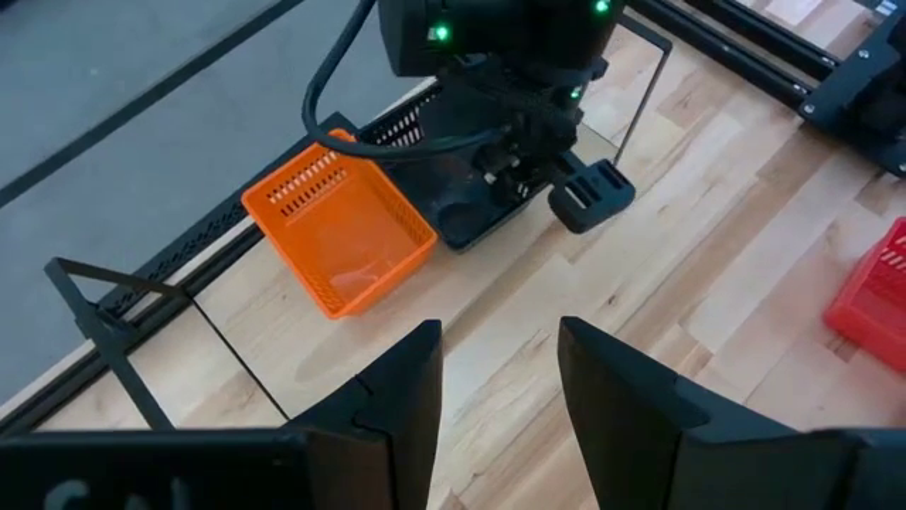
Measure the gap from the fingertips to the orange basket at pixel (341,225). Measure in centimetres. Number only.
Answer: 39.0
How far the fingers are from the black basket at pixel (467,220) (centimetres)? Number only.
Answer: 37.5
